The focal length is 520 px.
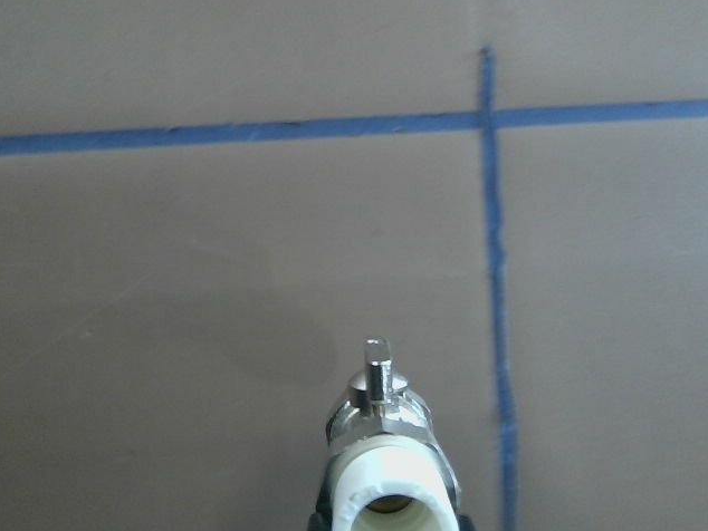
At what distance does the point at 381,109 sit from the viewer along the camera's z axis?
0.277 metres

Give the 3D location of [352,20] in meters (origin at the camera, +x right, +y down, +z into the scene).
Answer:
(-0.001, -0.130, 0.276)

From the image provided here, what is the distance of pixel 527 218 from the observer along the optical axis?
0.921 feet

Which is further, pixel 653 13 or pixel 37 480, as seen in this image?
pixel 653 13

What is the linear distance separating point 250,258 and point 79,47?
14.0 centimetres

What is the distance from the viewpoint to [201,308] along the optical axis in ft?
0.881

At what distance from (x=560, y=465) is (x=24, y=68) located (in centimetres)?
35.0

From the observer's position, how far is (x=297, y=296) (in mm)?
272

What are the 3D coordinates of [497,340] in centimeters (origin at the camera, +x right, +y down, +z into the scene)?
(7.7, 4.0, 27.8)

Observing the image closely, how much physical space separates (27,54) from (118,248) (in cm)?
11.0

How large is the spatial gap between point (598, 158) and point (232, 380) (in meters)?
0.229

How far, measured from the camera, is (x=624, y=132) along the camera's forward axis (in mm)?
285

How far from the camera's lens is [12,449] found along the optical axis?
261 mm

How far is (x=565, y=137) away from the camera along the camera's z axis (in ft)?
0.928

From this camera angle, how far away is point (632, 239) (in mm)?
285

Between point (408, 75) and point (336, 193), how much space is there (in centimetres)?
7.4

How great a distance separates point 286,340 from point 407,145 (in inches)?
4.78

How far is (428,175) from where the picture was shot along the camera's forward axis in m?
0.278

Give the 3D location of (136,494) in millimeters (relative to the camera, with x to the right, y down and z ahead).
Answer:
(-111, 117, 264)
